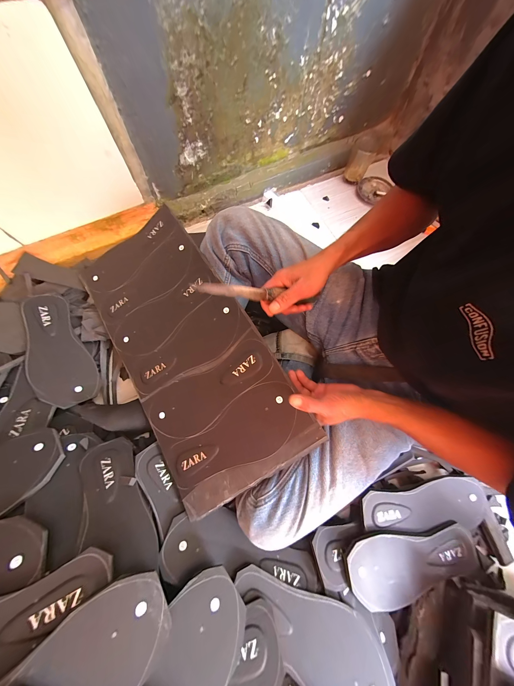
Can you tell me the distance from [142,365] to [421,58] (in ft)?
3.409

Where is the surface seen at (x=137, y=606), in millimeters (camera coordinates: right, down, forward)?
(-137, 303, 250)

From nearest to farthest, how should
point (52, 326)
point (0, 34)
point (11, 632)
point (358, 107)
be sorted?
1. point (11, 632)
2. point (0, 34)
3. point (52, 326)
4. point (358, 107)

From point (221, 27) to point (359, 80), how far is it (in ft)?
1.309

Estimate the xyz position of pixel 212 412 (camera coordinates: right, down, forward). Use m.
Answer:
(-0.075, 0.118, 0.368)

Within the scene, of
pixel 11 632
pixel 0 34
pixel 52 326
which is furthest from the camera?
pixel 52 326

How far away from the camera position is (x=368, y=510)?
1.292ft

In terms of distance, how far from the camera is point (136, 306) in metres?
0.448

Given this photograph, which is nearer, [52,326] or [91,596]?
[91,596]

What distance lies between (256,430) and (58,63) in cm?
64.5

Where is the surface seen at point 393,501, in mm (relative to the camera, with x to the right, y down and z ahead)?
(253, 294, 402)

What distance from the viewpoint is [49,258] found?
1.792 ft

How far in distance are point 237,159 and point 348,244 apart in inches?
18.61

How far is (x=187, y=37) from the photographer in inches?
14.80

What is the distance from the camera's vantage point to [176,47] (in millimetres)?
378

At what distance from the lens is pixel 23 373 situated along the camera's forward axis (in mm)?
422

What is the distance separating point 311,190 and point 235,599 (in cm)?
94.1

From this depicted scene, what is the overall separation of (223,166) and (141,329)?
0.494 metres

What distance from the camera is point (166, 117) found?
17.79 inches

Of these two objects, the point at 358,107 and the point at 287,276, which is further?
the point at 358,107

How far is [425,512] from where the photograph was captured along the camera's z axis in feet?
1.348

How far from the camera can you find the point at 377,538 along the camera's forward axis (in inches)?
14.82

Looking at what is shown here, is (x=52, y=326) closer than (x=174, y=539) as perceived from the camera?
No
